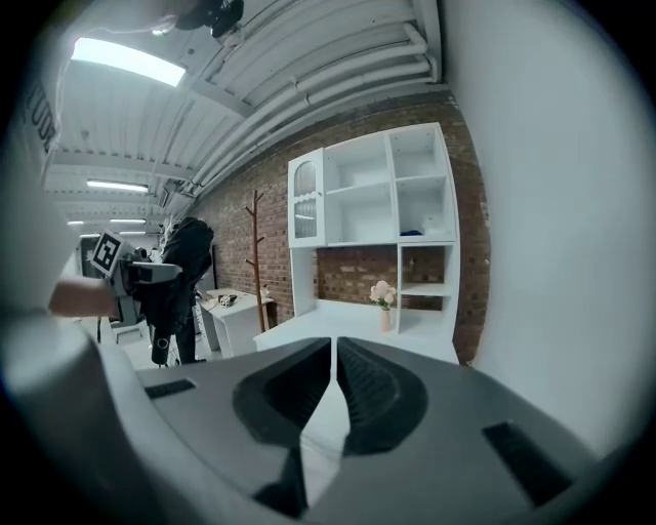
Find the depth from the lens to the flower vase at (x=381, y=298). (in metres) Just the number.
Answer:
0.761
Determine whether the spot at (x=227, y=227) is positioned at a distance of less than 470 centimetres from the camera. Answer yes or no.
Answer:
yes
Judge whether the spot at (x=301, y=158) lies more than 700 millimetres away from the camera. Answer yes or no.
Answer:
yes
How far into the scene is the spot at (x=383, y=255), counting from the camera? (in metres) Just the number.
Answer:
1.073
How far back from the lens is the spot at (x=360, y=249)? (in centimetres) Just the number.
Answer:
115.2
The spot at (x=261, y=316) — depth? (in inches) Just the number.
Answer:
45.1
